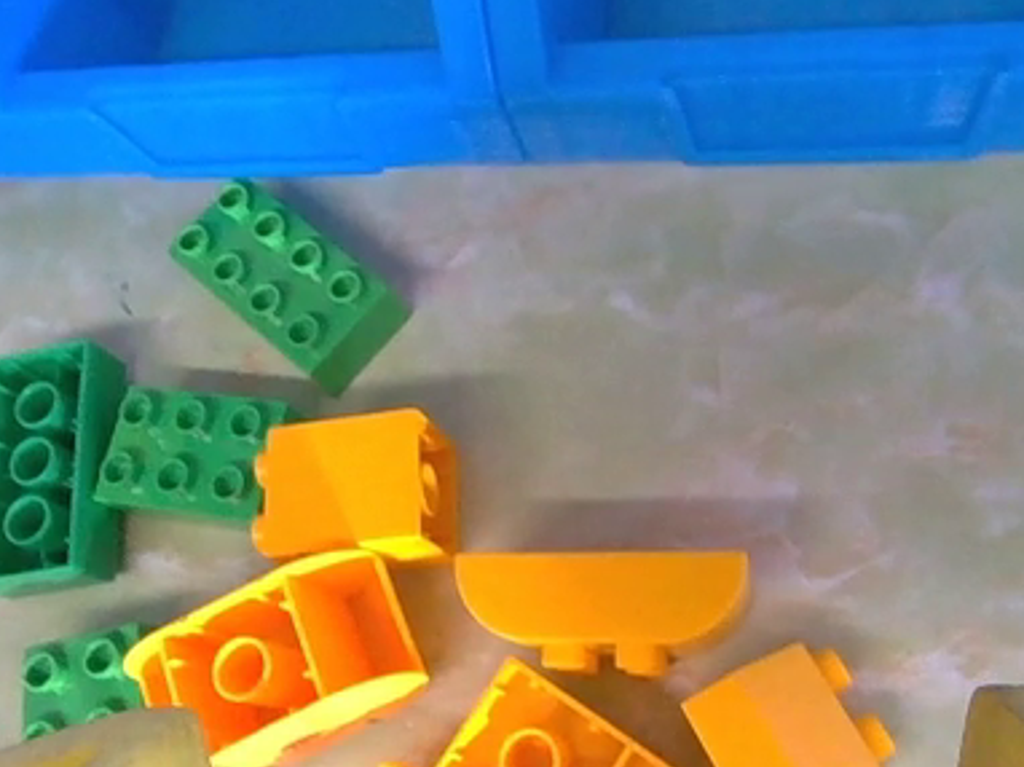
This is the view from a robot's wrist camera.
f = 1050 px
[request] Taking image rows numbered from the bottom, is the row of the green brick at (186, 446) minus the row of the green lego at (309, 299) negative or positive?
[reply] negative
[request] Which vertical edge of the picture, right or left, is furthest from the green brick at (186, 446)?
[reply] right
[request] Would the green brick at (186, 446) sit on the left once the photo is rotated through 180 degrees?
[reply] no
